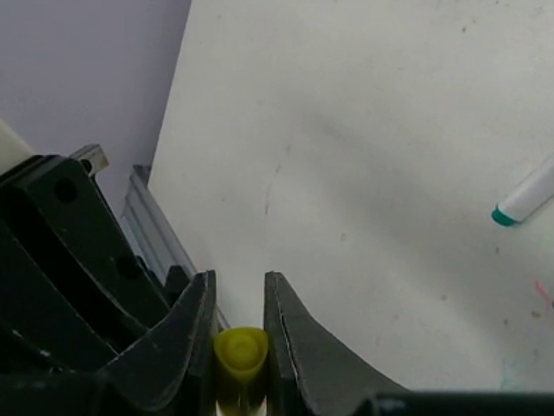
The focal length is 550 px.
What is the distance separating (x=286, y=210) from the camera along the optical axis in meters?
0.417

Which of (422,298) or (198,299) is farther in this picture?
(422,298)

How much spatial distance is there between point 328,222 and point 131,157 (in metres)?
0.404

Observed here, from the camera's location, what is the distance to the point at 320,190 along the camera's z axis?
1.257 ft

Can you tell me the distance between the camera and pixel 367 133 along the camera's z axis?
34.6 centimetres

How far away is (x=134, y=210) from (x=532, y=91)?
540 millimetres

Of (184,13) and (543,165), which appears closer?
(543,165)

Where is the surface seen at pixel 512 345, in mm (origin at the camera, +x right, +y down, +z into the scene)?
(107, 62, 256)

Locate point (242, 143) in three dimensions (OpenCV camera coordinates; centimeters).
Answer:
(-3.1, -5.7, 48.1)

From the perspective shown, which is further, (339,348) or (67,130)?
(67,130)

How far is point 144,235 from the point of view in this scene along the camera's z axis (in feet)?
2.165

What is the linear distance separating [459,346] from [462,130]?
109mm

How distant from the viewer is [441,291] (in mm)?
291

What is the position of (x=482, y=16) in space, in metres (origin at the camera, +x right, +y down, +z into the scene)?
(0.102, -0.096, 0.276)

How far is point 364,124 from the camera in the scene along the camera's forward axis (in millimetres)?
347

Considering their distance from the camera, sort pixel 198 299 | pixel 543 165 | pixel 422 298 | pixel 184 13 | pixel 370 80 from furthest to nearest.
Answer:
pixel 184 13, pixel 370 80, pixel 422 298, pixel 543 165, pixel 198 299

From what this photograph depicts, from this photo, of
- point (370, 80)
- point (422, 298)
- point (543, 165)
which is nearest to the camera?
point (543, 165)

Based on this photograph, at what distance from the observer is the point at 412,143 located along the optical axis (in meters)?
0.313

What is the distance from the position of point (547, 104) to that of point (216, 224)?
0.330 meters

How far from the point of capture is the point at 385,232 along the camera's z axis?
32.9 cm

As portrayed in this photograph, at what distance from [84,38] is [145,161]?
0.584 ft

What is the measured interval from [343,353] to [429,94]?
9.49 inches

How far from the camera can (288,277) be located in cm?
41.3
